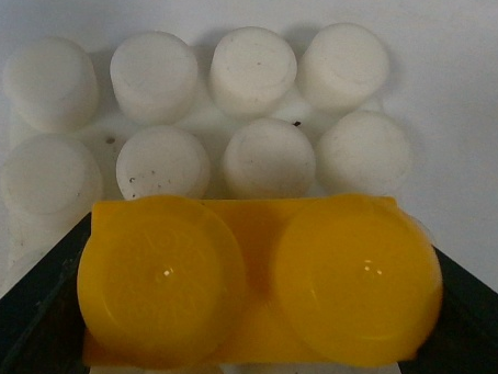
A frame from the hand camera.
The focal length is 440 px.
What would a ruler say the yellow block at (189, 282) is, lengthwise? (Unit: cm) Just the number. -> 5.5
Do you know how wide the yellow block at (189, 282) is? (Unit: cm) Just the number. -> 2.8
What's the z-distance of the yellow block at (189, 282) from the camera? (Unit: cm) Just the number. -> 6.4
